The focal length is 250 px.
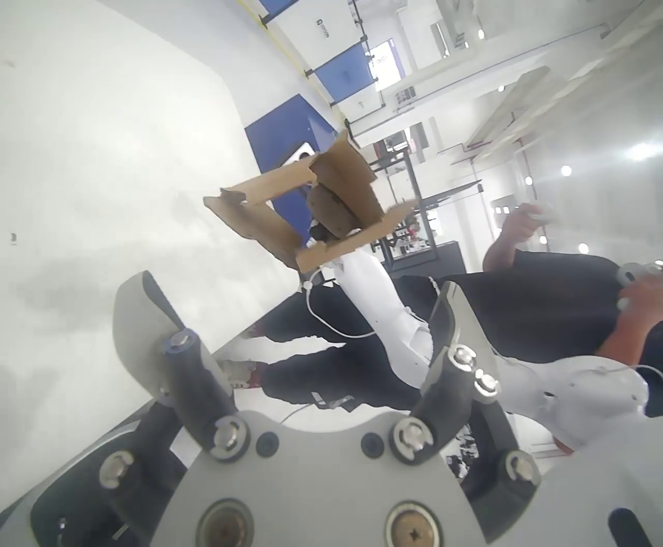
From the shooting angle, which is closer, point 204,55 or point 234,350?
point 234,350

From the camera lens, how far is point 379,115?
18.651ft

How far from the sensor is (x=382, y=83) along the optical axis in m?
5.187

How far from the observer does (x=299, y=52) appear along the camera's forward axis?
371.4 cm

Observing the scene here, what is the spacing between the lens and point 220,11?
85.64 inches

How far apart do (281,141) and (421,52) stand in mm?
6265

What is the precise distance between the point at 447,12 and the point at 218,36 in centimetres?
499.2

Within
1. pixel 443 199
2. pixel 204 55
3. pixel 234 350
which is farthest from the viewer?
pixel 443 199

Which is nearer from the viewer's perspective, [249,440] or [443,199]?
[249,440]

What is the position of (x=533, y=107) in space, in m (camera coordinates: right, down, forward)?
(4.484, -3.514, 4.853)

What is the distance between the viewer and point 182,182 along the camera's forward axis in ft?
1.371

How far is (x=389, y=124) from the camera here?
18.722 feet

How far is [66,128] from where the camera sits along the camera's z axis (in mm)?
272

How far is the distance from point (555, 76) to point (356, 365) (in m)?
6.764

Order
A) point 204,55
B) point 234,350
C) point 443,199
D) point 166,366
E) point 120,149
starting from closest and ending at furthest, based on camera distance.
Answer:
point 166,366 < point 120,149 < point 234,350 < point 204,55 < point 443,199

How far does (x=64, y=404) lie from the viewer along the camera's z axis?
0.691ft

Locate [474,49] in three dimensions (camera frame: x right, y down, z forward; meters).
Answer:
(2.944, -4.318, 4.411)

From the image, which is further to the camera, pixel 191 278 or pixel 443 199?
pixel 443 199

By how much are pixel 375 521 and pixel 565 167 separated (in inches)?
280.12

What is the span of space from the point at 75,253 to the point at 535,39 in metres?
7.015

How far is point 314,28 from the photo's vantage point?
132.77 inches

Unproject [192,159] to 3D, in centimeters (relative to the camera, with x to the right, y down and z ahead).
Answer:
(-24.2, -21.5, 45.6)

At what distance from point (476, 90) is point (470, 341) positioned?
6.914m
